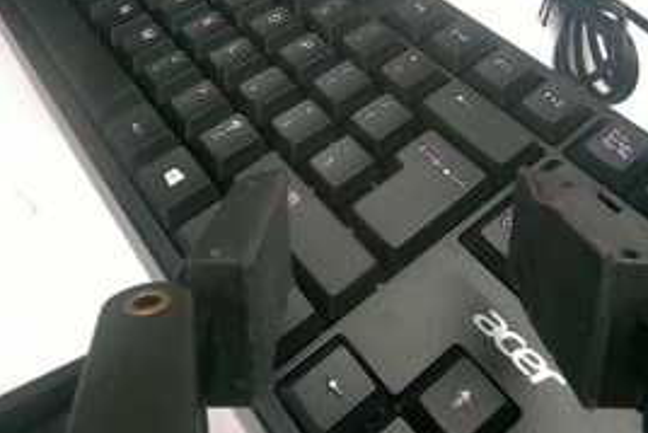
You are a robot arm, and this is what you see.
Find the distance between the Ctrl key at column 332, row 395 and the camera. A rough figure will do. 0.11 m
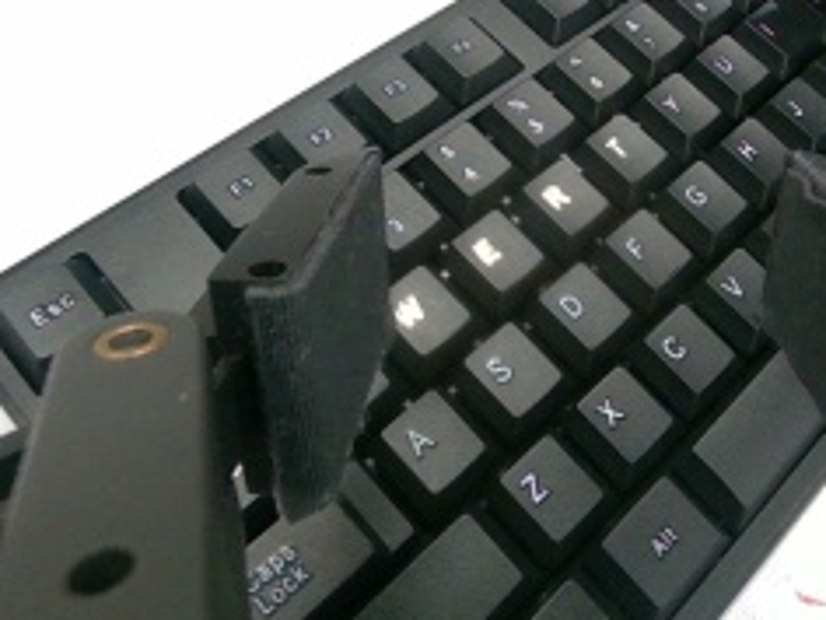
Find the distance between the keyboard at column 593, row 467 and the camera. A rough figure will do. 0.13 m
